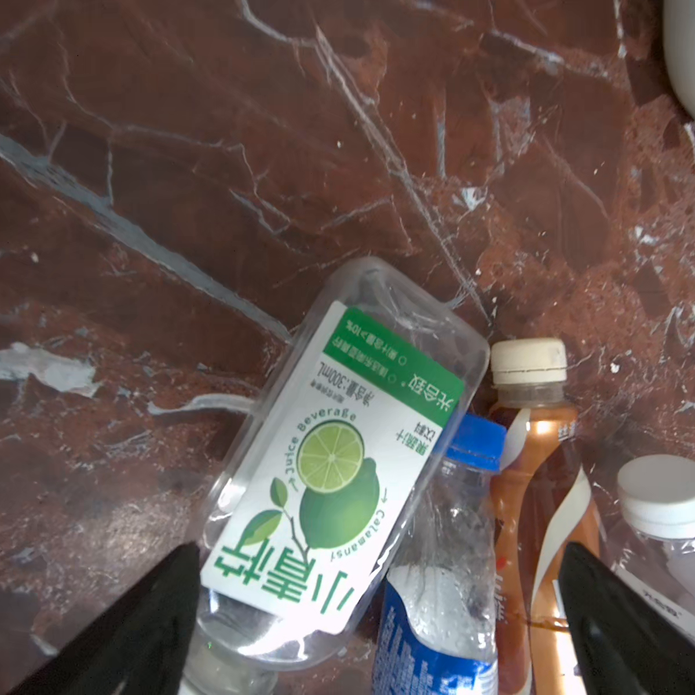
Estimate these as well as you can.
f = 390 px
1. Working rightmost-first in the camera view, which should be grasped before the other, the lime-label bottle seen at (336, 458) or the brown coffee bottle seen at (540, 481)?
the brown coffee bottle
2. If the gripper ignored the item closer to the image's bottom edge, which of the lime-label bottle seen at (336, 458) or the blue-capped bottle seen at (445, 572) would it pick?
the lime-label bottle
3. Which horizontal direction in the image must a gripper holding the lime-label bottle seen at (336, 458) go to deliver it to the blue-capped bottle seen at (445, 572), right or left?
right
